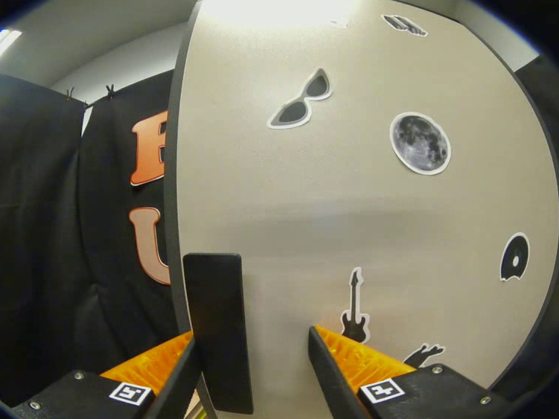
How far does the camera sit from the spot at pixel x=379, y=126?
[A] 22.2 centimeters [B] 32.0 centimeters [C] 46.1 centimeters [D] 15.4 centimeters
D
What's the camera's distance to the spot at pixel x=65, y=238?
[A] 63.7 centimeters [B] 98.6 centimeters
A
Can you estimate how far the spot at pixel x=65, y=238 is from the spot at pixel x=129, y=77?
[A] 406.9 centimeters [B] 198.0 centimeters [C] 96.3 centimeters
C
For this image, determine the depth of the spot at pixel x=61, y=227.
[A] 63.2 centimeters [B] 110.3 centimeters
A
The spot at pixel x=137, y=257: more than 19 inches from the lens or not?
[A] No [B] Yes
B
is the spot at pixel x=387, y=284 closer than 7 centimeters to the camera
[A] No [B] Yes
A
